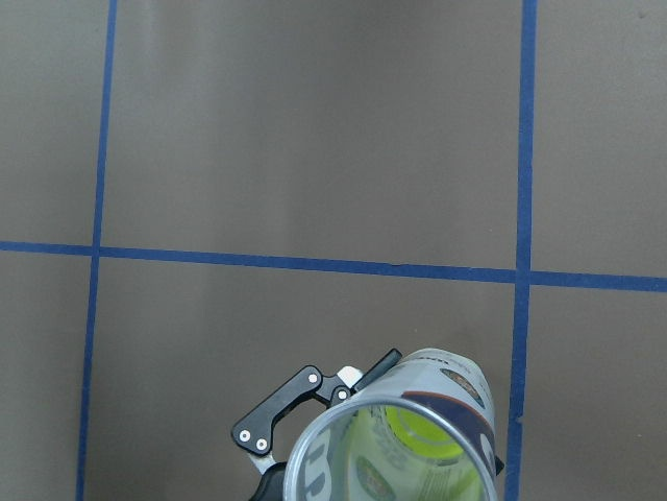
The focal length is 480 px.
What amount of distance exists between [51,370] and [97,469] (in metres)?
0.112

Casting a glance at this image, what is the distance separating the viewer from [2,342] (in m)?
0.522

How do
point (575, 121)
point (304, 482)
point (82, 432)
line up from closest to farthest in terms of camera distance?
point (304, 482) → point (575, 121) → point (82, 432)

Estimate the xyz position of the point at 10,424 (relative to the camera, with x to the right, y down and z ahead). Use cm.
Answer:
(-34.6, 18.8, 51.3)

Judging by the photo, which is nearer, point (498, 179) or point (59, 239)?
point (498, 179)

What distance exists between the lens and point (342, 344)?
1.300ft

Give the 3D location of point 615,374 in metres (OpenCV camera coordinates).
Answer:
(0.195, 0.087, 0.331)

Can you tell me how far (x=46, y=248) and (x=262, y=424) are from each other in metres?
0.378

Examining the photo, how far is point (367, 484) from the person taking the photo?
0.221m

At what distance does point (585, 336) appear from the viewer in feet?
1.110

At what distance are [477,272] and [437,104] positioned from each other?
13.5 centimetres

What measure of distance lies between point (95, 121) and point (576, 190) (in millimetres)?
452

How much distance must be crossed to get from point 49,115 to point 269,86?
261 millimetres

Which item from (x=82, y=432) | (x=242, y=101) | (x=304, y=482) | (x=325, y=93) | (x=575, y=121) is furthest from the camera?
(x=82, y=432)

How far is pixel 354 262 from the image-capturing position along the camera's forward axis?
0.396 m

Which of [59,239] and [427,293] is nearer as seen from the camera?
[427,293]

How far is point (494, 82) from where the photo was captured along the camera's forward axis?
0.365m

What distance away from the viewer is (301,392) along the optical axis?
263 mm

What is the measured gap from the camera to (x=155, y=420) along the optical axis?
45.4 cm

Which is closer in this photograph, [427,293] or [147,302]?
[427,293]

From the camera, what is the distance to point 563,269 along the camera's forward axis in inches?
13.57

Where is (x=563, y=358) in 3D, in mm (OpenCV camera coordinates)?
(164, 78, 342)

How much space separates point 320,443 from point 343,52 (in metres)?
0.322
